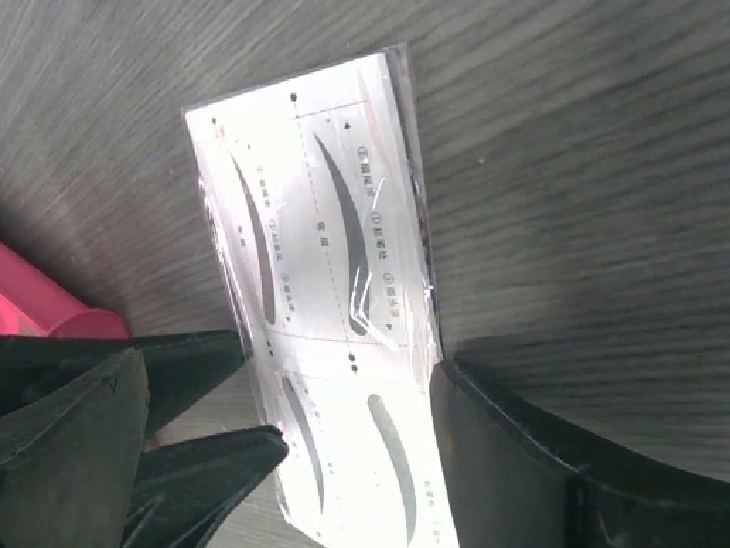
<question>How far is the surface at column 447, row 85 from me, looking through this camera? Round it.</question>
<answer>Approximately 5 in.</answer>
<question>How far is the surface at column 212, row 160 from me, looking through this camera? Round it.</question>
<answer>Approximately 7 in.</answer>
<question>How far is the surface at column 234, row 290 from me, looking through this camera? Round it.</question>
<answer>Approximately 8 in.</answer>
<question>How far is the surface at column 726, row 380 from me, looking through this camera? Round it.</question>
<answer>Approximately 4 in.</answer>
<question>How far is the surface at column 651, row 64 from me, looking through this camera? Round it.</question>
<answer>Approximately 4 in.</answer>
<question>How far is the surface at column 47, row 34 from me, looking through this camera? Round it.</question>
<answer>Approximately 9 in.</answer>
